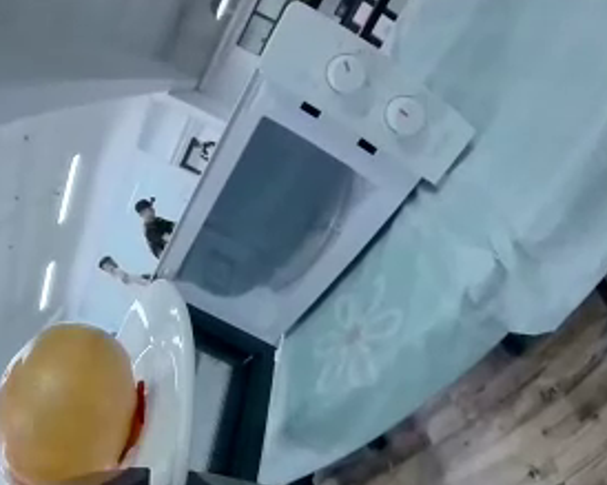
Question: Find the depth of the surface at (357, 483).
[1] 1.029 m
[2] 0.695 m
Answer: 2

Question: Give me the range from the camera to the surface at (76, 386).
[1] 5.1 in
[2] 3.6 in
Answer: 2

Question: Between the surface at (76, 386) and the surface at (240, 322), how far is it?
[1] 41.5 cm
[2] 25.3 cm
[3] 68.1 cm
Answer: 2

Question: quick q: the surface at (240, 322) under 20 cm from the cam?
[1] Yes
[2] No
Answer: 2

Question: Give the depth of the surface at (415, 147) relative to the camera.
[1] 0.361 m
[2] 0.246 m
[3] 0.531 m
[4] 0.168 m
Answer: 2

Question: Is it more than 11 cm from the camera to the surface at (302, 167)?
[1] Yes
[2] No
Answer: 1

